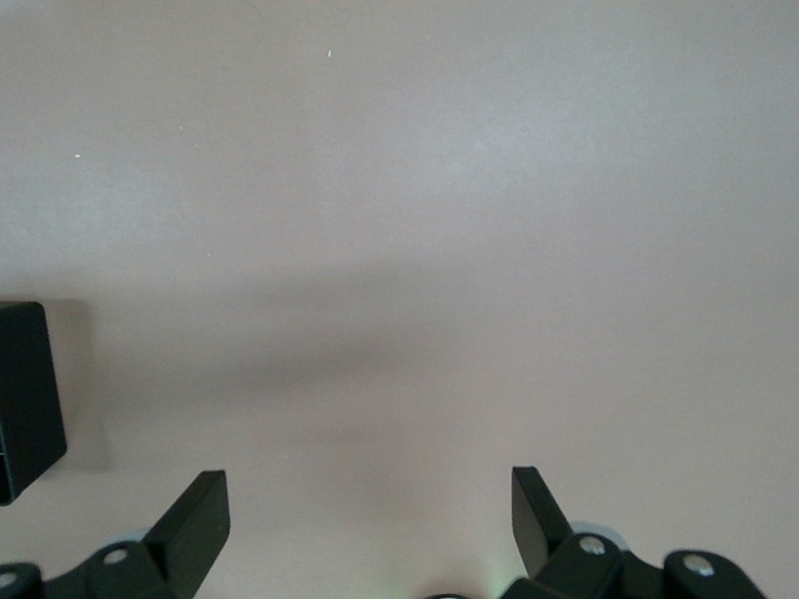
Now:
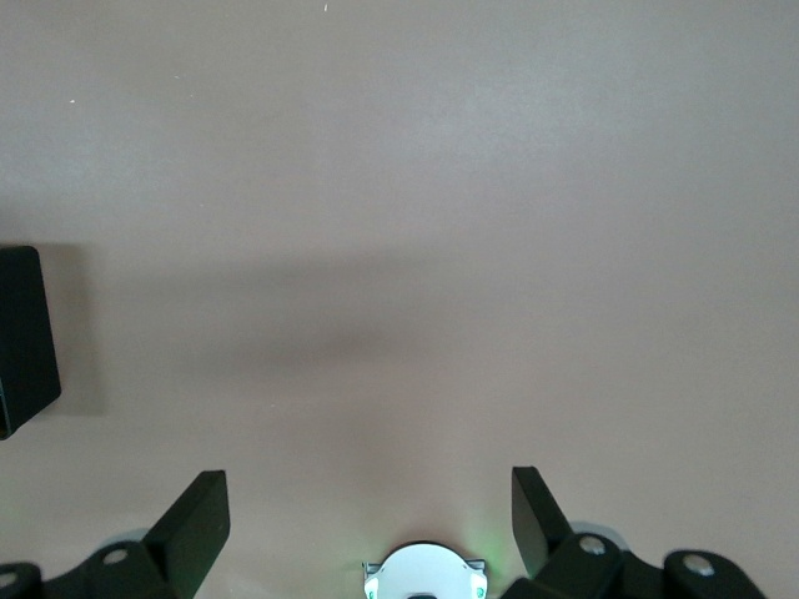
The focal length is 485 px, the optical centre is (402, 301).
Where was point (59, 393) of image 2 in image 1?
[64, 451]
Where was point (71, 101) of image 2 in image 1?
[76, 155]
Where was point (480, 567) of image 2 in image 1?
out of view
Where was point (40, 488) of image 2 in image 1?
[46, 549]
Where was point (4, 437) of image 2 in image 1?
[7, 502]
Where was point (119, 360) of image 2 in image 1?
[126, 413]
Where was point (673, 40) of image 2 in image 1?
[685, 71]
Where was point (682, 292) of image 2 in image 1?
[708, 326]
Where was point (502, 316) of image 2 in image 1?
[521, 357]
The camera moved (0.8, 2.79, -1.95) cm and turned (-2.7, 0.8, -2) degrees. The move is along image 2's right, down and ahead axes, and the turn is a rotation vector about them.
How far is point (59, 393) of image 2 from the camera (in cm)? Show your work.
In image 1: (64, 451)
Lens distortion: small
With the camera's turn undone = (64, 451) rotated by (2.7, -0.8, 2) degrees = (54, 416)
Disparity in y = 416 - 393 = 23 px
Pixels from centre = 416 - 301 = 115 px
Depth = (focal length * move down - pixels from centre * move ahead) / disparity = (485 * 2.79 - 115 * (-1.95)) / 23 = (1353.15 - (-224.25)) / 23 = 1577.4 / 23 = 68.6 cm
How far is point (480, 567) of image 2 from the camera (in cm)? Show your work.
In image 1: out of view, so can't triangulate
Depth ~ 73.8 cm
